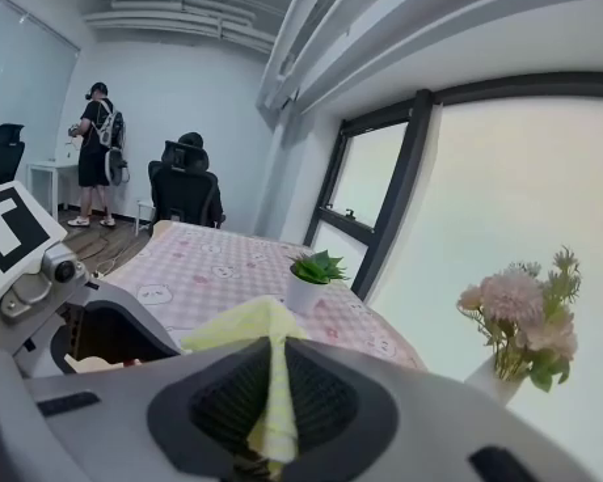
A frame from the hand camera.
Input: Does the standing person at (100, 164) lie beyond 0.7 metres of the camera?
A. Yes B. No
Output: A
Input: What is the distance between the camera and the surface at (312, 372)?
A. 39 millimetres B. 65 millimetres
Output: B
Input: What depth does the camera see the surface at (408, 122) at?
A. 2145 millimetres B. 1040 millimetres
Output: B
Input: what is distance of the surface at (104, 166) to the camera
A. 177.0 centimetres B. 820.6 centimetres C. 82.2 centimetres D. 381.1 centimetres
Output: A
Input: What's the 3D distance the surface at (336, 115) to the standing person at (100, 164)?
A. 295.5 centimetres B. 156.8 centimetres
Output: A
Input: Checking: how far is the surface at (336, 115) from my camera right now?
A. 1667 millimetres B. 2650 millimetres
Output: A
